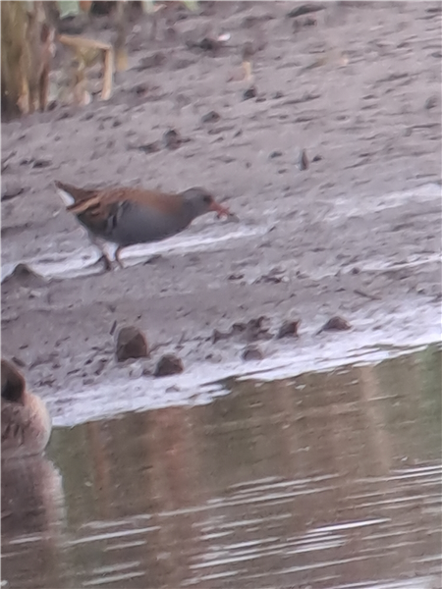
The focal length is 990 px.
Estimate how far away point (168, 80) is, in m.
1.288
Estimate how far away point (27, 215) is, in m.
1.296
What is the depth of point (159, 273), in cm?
129.1
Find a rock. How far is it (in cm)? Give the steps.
Pixel: (131, 345)
Endpoints: (124, 327), (137, 357)
Span in pixels = sqrt((137 - 124)^2 + (357 - 327)^2) = 33 px
Physical span: about 4.3 cm
Distance = focal length * physical span / span in pixels = 990 * 4.3 / 33 = 129.0 cm
